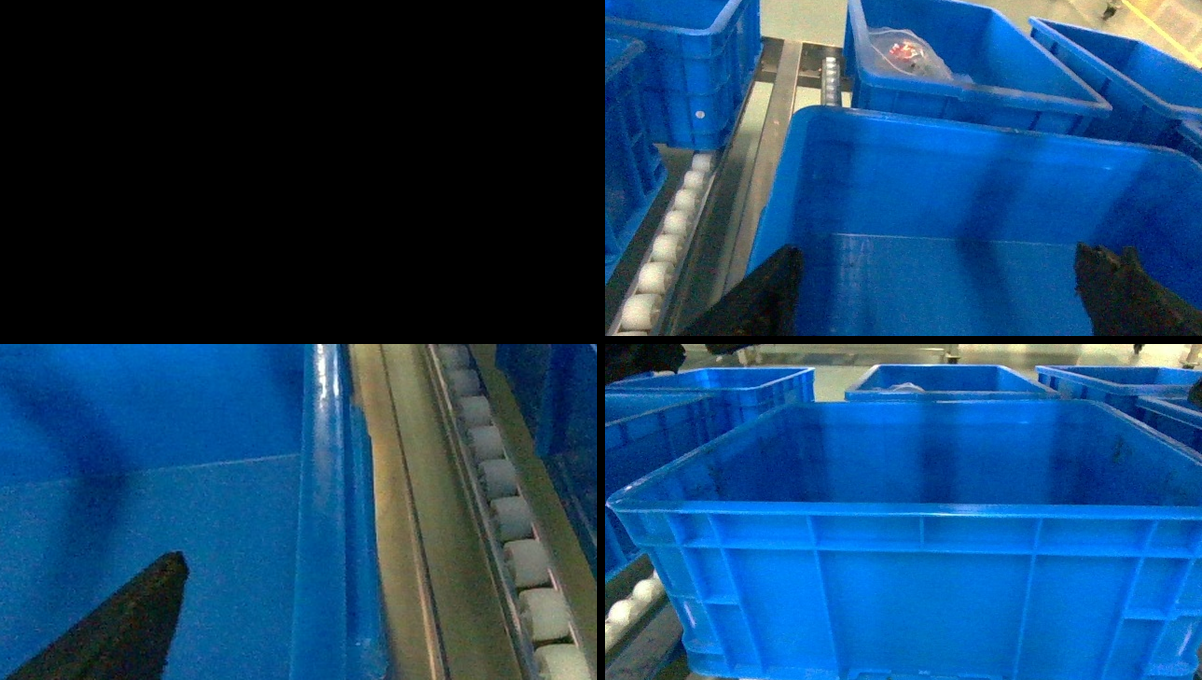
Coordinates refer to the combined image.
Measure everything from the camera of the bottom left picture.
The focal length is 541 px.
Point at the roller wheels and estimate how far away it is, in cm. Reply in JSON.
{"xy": [509, 515], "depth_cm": 36.9}
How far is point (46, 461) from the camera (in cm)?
40.7
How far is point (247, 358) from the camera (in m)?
0.33
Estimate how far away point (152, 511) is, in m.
0.39
